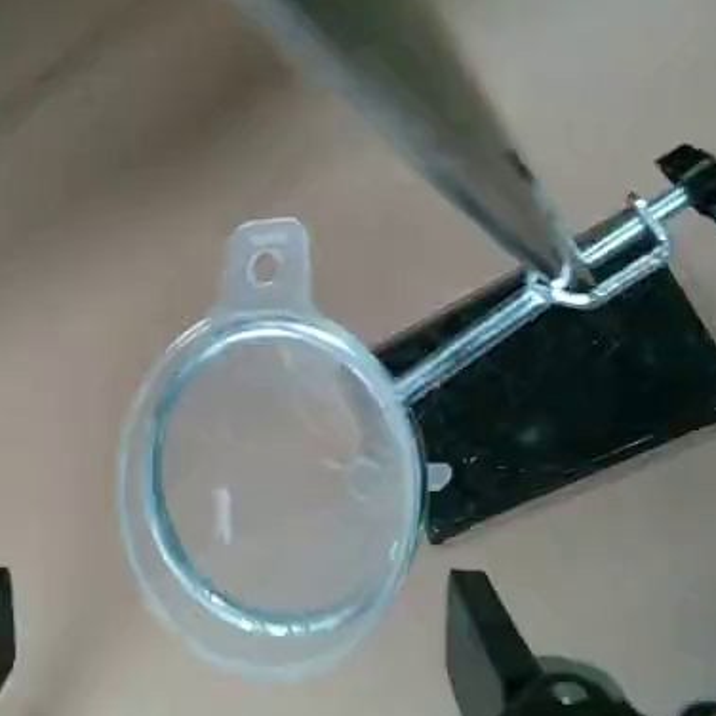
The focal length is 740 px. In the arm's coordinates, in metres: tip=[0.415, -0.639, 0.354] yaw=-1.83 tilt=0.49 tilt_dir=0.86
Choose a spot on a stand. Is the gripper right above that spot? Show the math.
Stand: pixel (598, 398)
Where the gripper would land: (511, 460)
Error right in the image ≈ 0.052 m
Error up in the image ≈ 0.039 m
Image right, in the arm's axes = (cos(yaw), sin(yaw)) = (cos(-1.83), sin(-1.83)) = (-0.256, -0.967)
Image up, in the arm's axes = (-sin(yaw), cos(yaw)) = (0.967, -0.256)
Move = error right × image right + error up × image up = 0.052 × (-0.256, -0.967) + 0.039 × (0.967, -0.256) = (0.024, -0.060) m
New position = tip + move = (0.415, -0.639) + (0.024, -0.060) = (0.439, -0.699) m
Distance to move = √(0.024² + (-0.060)²) = 0.065 m
Lined up (within 0.02 m)? 0.065 ≥ 0.02, so no
